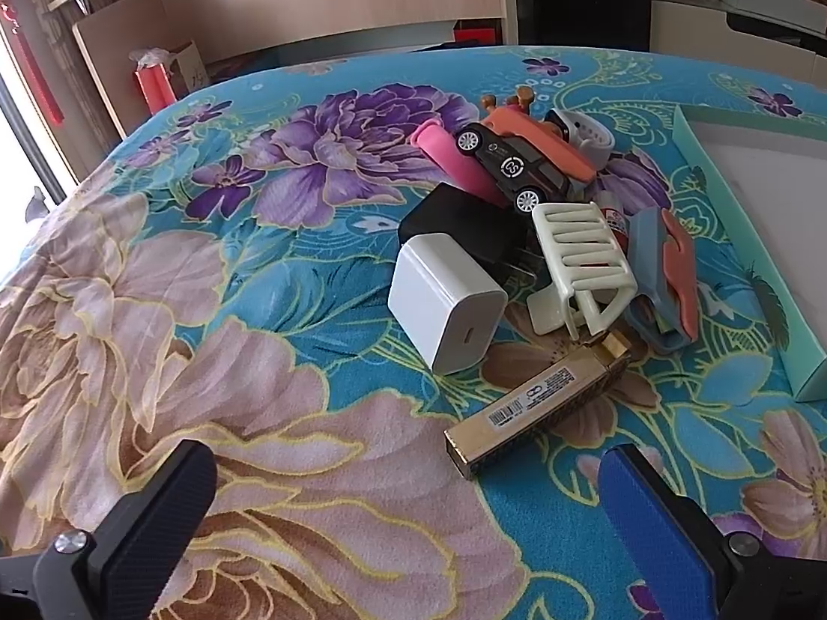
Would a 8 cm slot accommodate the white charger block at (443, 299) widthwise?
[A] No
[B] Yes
[B]
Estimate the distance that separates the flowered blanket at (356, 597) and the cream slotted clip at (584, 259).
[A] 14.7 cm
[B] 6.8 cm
[A]
